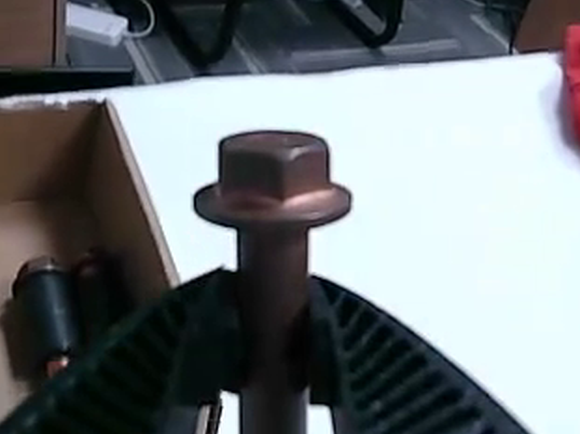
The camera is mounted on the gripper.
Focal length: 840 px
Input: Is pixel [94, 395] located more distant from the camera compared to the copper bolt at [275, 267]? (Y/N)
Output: N
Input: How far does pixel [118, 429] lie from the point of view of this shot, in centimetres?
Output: That's 9.7 centimetres.
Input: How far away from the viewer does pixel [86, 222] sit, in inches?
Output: Around 16.4 inches.
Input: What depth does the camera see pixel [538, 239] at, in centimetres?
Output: Its depth is about 42.9 centimetres.
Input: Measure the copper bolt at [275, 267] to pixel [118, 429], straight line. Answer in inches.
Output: I get 1.4 inches.
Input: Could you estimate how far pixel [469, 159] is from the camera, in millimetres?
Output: About 474 millimetres from the camera.
